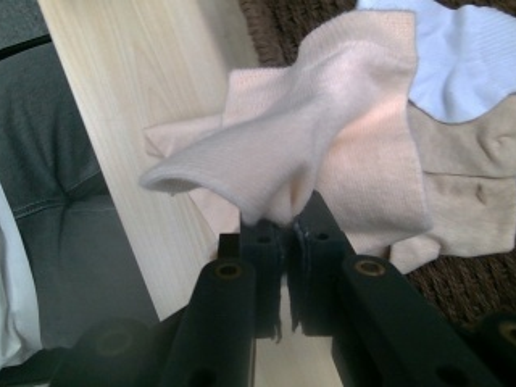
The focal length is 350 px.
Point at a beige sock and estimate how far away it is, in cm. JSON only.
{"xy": [473, 202], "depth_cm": 26.2}
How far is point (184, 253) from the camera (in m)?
0.319
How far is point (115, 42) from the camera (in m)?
0.311
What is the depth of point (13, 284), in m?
0.410
